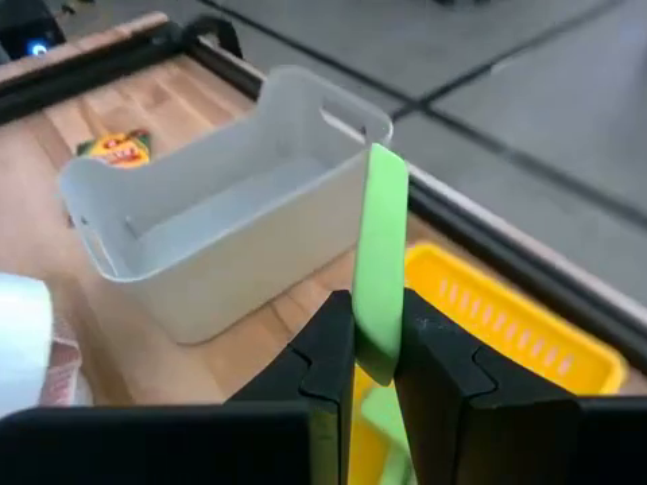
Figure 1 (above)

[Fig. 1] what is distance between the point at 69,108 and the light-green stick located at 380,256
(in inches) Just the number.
21
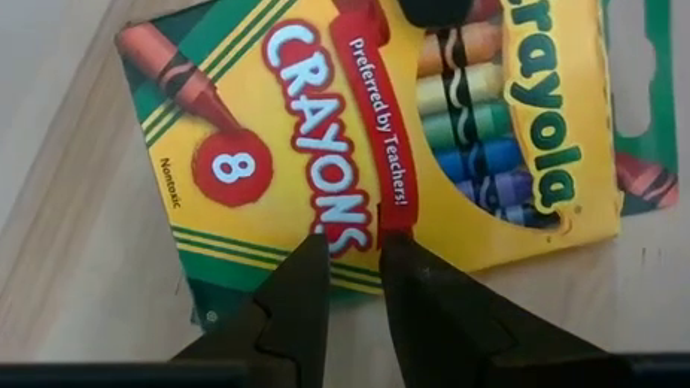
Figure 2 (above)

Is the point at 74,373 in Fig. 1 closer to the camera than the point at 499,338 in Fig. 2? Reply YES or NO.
NO
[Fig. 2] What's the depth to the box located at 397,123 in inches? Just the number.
4
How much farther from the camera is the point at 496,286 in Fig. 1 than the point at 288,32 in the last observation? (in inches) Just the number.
5
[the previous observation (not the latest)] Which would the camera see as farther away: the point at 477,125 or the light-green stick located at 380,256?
point at 477,125
